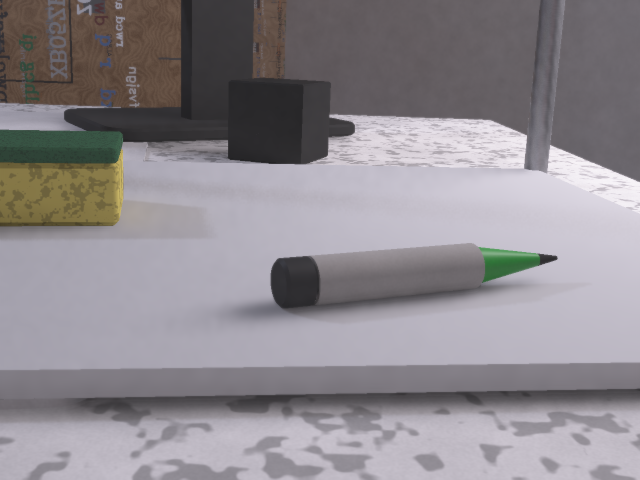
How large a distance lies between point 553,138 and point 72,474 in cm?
377.8

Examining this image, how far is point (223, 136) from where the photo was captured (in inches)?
25.77

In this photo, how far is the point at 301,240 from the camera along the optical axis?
319 mm

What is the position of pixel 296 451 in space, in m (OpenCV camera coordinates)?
(-0.005, 0.045, 0.177)

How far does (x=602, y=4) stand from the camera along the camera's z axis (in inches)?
139.07

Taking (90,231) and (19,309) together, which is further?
(90,231)

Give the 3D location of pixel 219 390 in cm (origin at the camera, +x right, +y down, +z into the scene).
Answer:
(-2.4, 3.5, 19.7)

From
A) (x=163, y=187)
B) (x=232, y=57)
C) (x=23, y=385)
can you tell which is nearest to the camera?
(x=23, y=385)

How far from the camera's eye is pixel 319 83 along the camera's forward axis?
57.2cm

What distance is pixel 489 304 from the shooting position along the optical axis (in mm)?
251

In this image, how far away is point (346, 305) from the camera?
0.24m

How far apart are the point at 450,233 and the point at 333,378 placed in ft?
0.50

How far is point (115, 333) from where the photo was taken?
215 millimetres

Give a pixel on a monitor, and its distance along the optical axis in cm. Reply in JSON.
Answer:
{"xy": [203, 80], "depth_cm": 69.3}

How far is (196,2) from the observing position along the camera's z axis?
2.217 feet

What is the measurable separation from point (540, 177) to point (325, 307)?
28.5 centimetres

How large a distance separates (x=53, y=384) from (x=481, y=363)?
0.331 feet

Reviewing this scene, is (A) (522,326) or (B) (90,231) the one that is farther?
(B) (90,231)
